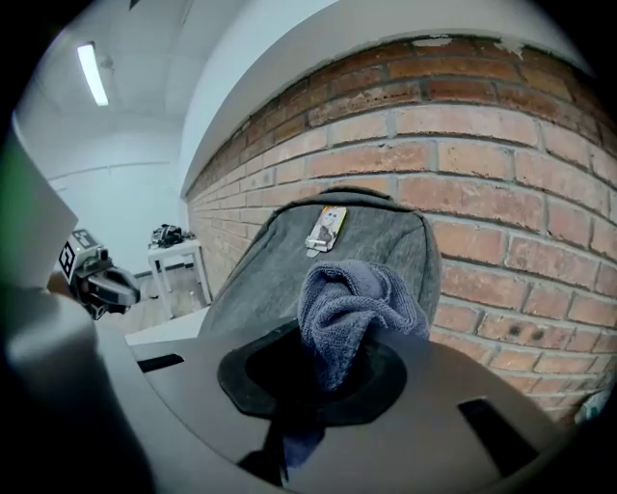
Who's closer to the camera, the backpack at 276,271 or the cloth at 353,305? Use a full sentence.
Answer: For the backpack at 276,271 versus the cloth at 353,305, closer to the camera is the cloth.
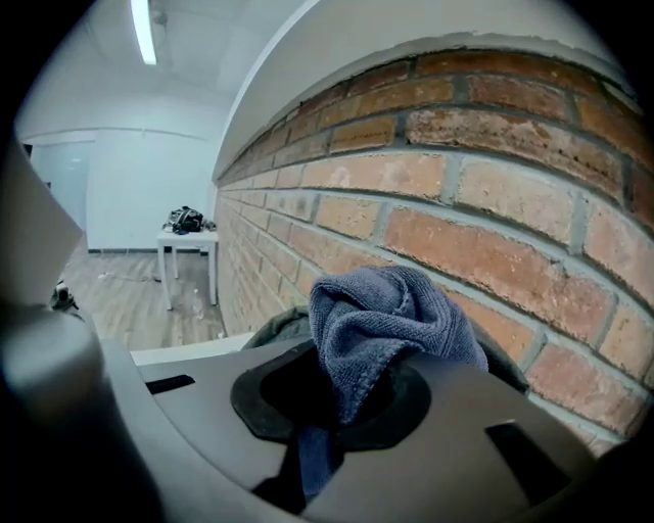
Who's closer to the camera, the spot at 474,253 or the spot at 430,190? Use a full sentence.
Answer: For the spot at 474,253 versus the spot at 430,190, closer to the camera is the spot at 474,253.
